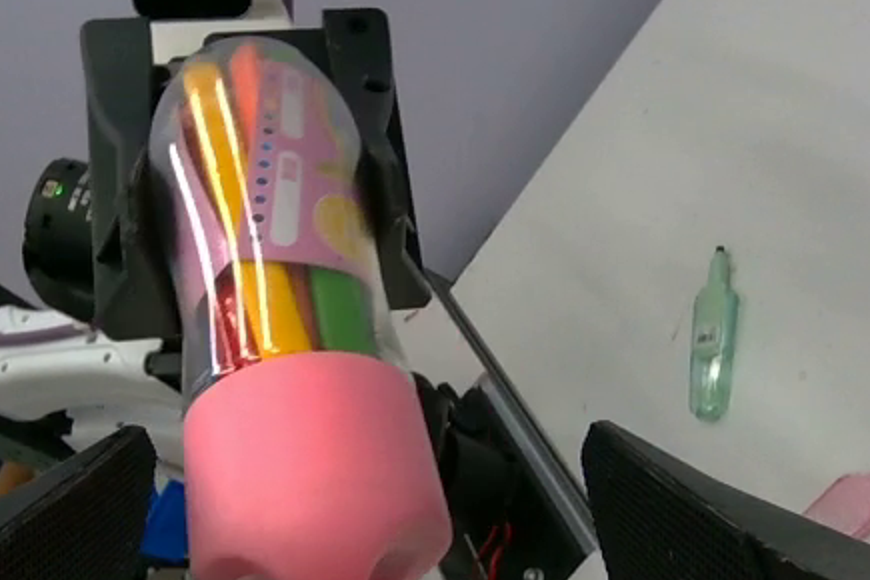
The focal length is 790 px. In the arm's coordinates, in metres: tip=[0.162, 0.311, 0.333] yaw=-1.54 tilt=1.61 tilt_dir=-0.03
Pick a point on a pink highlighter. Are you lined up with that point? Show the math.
Pink highlighter: pixel (855, 507)
Where the gripper would land if lowered vertically: (368, 424)
Gap right in the image ≈ -0.030 m (measured in the arm's xy plane; from this camera angle, the point appears right of the landing spot)
Gap up in the image ≈ 0.105 m (measured in the arm's xy plane; from this camera angle, the point appears below the landing spot)
Image right, in the arm's axes = (cos(yaw), sin(yaw)) = (cos(-1.54), sin(-1.54)) = (0.031, -1.000)
Image up, in the arm's axes = (-sin(yaw), cos(yaw)) = (1.000, 0.031)
Move = gap right * image right + gap up * image up = -0.030 * (0.031, -1.000) + 0.105 * (1.000, 0.031) = (0.104, 0.033) m
New position = tip + move = (0.162, 0.311) + (0.104, 0.033) = (0.266, 0.344) m
Length of the move = sqrt(0.104^2 + 0.033^2) = 0.109 m
Lined up (within 0.02 m)? 0.109 >= 0.02, so no
